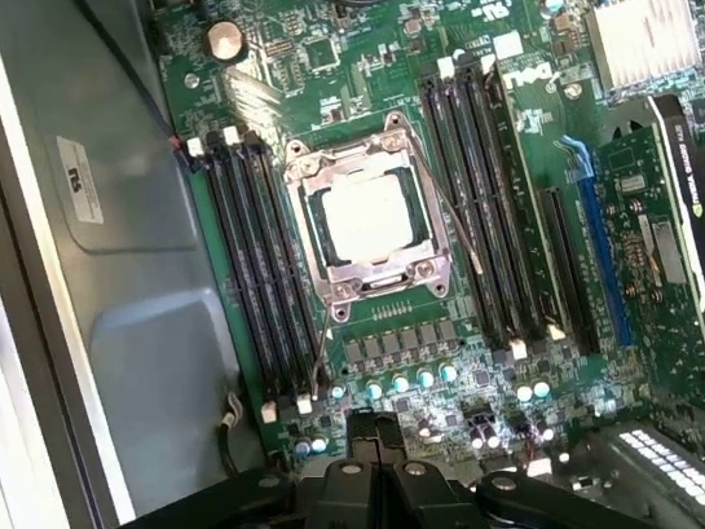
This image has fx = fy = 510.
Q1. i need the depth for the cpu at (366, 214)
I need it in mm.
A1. Approximately 270 mm.

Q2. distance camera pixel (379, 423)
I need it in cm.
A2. The camera is 14.6 cm from pixel (379, 423).

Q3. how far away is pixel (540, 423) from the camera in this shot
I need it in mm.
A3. About 278 mm.

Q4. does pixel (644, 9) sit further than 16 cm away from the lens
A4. yes

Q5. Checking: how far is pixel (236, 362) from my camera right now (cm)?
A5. 28.4 cm from the camera.

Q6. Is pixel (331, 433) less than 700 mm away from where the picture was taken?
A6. yes

